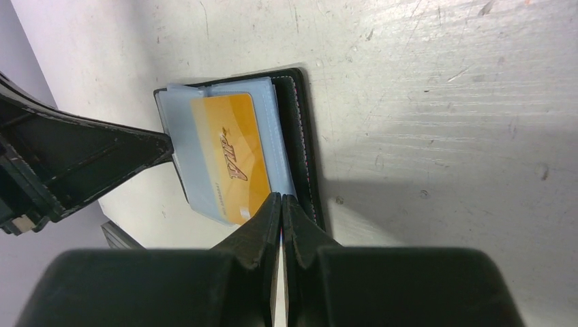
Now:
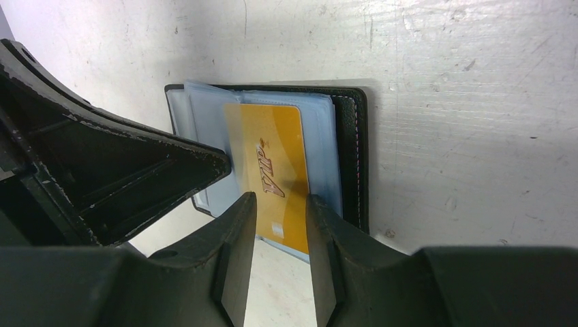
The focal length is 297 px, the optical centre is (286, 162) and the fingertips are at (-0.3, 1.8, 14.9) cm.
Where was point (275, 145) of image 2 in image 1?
[235, 132]
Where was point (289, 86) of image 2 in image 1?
[243, 76]
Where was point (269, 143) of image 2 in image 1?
[230, 130]
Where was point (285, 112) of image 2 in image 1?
[240, 100]
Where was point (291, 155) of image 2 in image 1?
[248, 139]
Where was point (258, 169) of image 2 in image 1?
[223, 157]
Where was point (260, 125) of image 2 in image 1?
[221, 115]
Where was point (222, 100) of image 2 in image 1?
[189, 96]
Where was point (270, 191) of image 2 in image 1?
[235, 176]
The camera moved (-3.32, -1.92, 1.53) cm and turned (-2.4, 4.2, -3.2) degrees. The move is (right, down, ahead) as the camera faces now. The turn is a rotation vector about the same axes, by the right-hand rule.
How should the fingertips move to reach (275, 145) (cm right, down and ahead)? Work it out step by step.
Match in image 1: (235, 132)
Lens distortion: small
Without the rotation = (235, 132) rotated by (2.4, -4.2, 3.2) degrees = (214, 115)
Parallax in x = 214 − 275 = -61 px
Pixels from centre = 214 − 286 = -72 px
Depth = (focal length × move right − pixels from centre × move ahead) ÷ parallax = (297 × (-3.32) − (-72) × 1.53) ÷ (-61) = (-986.04 − (-110.16)) ÷ (-61) = -875.88 ÷ (-61) = 14.4 cm
Right of the camera = (x − centre x) × depth ÷ focal length = (275 − 286) × 14.4 ÷ 297 = -0.5 cm
Down from the camera = (y − centre y) × depth ÷ focal length = (145 − 162) × 14.4 ÷ 297 = -0.8 cm
From the fingertips = (right, down, depth) − fingertips = (-0.5, -0.8, 14.4) − (-0.3, 1.8, 14.9) = (-0.2, -2.6, -0.5) cm
Would closing now pinch that exact spot? no
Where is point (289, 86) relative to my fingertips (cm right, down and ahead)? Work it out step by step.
Match in image 1: (243, 76)
Lens distortion: small
Without the rotation = (243, 76) rotated by (2.4, -4.2, 3.2) degrees = (225, 58)
Parallax in x = 225 − 289 = -64 px
Pixels from centre = 225 − 286 = -61 px
Depth = (focal length × move right − pixels from centre × move ahead) ÷ parallax = (297 × (-3.32) − (-61) × 1.53) ÷ (-64) = (-986.04 − (-93.33)) ÷ (-64) = -892.71 ÷ (-64) = 13.9 cm
Right of the camera = (x − centre x) × depth ÷ focal length = (289 − 286) × 13.9 ÷ 297 = 0.1 cm
Down from the camera = (y − centre y) × depth ÷ focal length = (86 − 162) × 13.9 ÷ 297 = -3.6 cm
From the fingertips = (right, down, depth) − fingertips = (0.1, -3.6, 13.9) − (-0.3, 1.8, 14.9) = (0.4, -5.4, -1.0) cm
Would closing now pinch that exact spot? no
